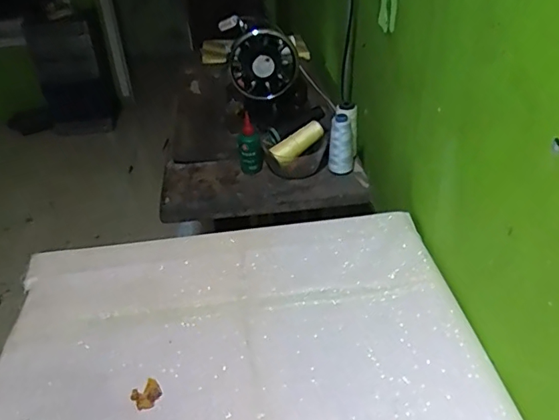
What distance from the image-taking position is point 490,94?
0.548m

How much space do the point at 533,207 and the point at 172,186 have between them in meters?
0.634

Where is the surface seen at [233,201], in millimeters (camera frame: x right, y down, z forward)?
(-84, -15, 924)

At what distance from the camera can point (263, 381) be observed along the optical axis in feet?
1.975

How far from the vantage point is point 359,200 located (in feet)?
2.967

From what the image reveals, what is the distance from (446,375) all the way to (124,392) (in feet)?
1.238

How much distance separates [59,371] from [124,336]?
0.087 m

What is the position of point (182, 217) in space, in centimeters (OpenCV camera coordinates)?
(-17.5, 1.3, 91.3)

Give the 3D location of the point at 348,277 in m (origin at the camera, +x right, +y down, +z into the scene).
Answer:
(0.100, 0.098, 0.726)

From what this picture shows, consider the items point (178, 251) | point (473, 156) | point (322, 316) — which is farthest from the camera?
point (178, 251)

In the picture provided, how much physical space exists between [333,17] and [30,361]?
3.381 feet

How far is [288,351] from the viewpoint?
0.635 meters

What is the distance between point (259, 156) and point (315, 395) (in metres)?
0.498

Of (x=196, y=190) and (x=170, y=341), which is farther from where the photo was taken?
(x=196, y=190)

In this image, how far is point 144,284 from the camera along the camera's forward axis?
740 millimetres

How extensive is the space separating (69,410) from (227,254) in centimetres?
30.1

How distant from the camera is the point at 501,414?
0.537 meters

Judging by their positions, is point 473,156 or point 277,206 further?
point 277,206

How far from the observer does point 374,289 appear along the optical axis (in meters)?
0.708

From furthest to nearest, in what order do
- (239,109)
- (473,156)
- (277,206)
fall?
(239,109)
(277,206)
(473,156)

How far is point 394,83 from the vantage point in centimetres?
84.6

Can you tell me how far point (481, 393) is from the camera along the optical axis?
22.04 inches

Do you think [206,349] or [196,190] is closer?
[206,349]
